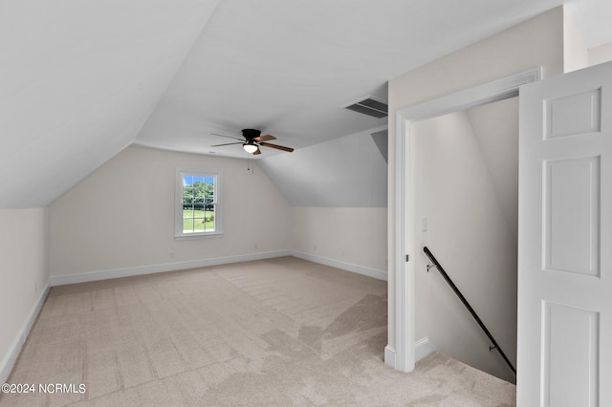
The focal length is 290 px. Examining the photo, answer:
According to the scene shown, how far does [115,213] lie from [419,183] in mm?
5550

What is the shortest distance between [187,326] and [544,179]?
11.8ft

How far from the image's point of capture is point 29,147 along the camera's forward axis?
1.56 meters

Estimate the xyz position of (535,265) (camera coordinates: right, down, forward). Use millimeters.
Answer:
(1361, 365, 1731)

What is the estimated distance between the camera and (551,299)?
5.50 ft

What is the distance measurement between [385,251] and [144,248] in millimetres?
4785

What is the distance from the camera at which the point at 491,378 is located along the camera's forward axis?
7.80 feet

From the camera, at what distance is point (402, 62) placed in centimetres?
233

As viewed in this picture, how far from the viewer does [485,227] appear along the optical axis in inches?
133

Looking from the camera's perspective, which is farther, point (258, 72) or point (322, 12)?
point (258, 72)

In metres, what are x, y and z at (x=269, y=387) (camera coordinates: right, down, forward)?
(-0.28, 1.42, 2.26)

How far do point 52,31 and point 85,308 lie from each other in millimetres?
4302

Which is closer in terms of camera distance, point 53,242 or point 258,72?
point 258,72

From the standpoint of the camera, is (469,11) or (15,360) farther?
(15,360)

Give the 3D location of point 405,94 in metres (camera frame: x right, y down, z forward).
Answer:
(0.86, -0.94, 2.51)

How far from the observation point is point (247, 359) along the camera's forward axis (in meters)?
2.66

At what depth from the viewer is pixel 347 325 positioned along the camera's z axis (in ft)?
11.2

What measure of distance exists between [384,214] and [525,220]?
12.4ft

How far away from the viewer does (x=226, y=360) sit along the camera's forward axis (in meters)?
2.64

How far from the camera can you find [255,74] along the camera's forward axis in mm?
2506

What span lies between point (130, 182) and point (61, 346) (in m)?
3.53

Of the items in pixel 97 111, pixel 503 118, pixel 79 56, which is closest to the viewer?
pixel 79 56

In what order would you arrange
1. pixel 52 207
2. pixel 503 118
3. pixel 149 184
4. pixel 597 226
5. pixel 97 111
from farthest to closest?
pixel 149 184, pixel 52 207, pixel 503 118, pixel 97 111, pixel 597 226
